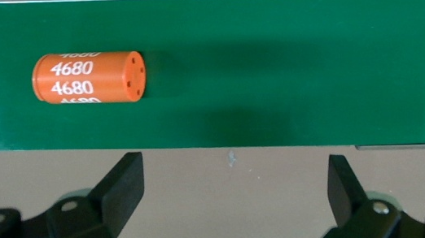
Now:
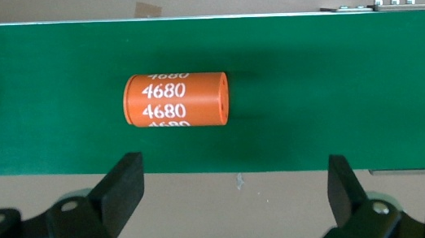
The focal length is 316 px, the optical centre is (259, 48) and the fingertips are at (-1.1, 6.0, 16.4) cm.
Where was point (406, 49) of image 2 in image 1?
[391, 28]
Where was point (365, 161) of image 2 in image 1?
[351, 137]
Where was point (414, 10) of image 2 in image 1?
out of view
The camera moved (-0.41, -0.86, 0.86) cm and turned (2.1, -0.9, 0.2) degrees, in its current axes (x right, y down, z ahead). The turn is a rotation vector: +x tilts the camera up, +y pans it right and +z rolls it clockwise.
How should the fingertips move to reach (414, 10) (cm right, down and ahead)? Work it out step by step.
In image 1: out of view, so can't triangulate
Depth ~ 27.1 cm
Right of the camera = (x - centre x) * depth / focal length = (414 - 259) * 27.1 / 316 = 13.3 cm
Down from the camera = (y - centre y) * depth / focal length = (10 - 48) * 27.1 / 316 = -3.3 cm
Offset = (right, down, depth) - fingertips = (13.3, -3.3, 27.1) - (-1.1, 6.0, 16.4) = (14.4, -9.3, 10.7) cm
Is that point where the fingertips would close? no
